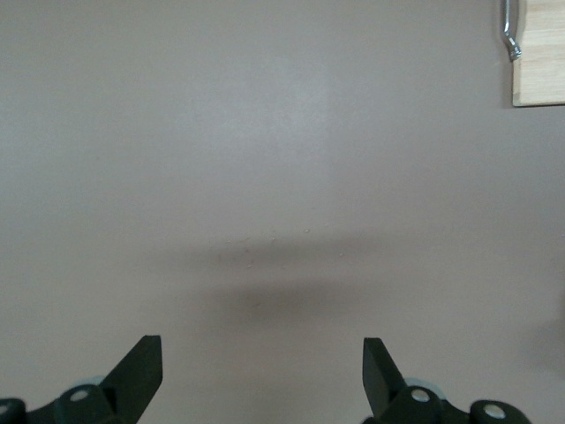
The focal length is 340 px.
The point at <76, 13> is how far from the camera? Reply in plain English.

From where the picture was taken, the point at <76, 13> is about 43.5 cm away.

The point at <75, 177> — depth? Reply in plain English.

The z-distance from the camera to the point at <75, 177> is 46.6 cm.

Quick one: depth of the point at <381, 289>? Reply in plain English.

Relative to the camera, the point at <381, 289> sits at a depth of 49.3 cm.

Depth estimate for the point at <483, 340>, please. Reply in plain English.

The depth at the point at <483, 340> is 50.6 cm.

